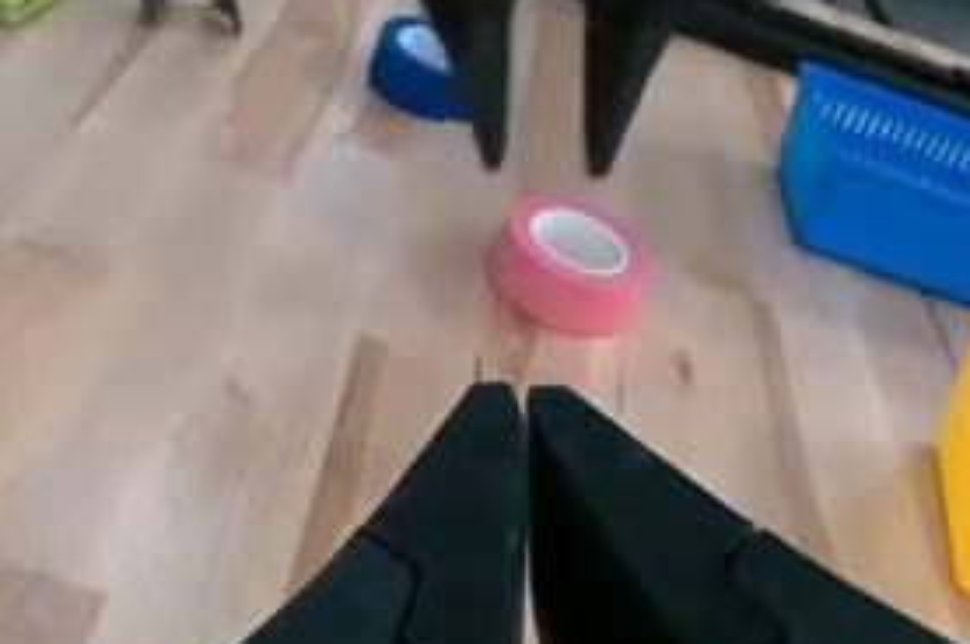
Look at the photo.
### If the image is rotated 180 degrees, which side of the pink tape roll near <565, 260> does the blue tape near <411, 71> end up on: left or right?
right

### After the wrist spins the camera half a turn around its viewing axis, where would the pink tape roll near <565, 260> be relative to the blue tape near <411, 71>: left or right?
left

